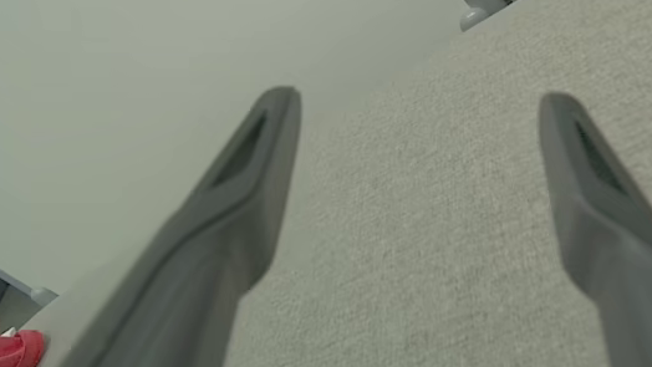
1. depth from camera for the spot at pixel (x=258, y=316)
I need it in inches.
13.8 in
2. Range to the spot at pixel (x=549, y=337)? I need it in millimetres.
210 mm
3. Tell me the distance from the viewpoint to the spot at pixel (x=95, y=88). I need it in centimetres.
87.2 cm
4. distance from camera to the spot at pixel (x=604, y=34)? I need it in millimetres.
285 mm
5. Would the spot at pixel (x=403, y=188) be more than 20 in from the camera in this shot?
No
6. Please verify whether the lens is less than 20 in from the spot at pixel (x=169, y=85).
No
